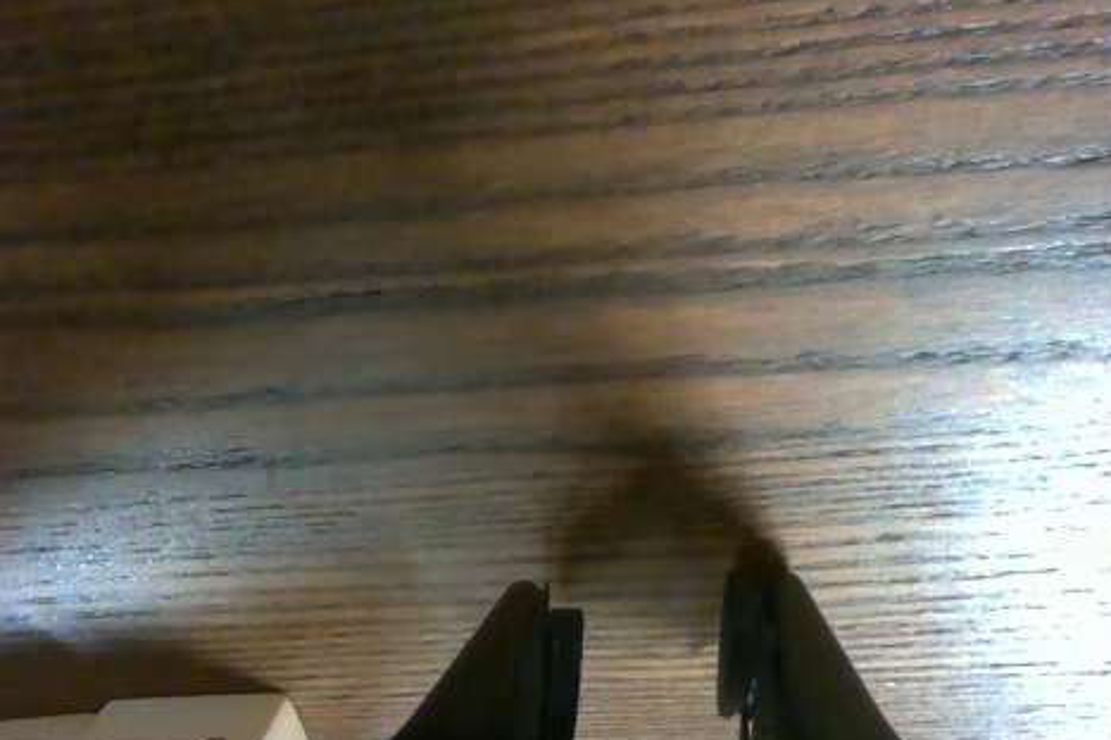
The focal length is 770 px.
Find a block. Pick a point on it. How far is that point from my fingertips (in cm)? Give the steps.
Where the fingertips would meet: pixel (600, 626), depth ≈ 9.5 cm
Block: pixel (198, 734), depth ≈ 10.7 cm
Forward = object depth − fingertip depth = 10.7 − 9.5 = 1.2 cm
Right of the fingertips ≈ -5.6 cm
Down from the fingertips ≈ 2.0 cm
Distance = √(forward² + right² + down²) = √(1.2² + (-5.6)² + 2.0²) = 6.1 cm
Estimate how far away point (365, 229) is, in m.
0.084
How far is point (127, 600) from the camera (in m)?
0.107
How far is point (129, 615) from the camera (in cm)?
10.8
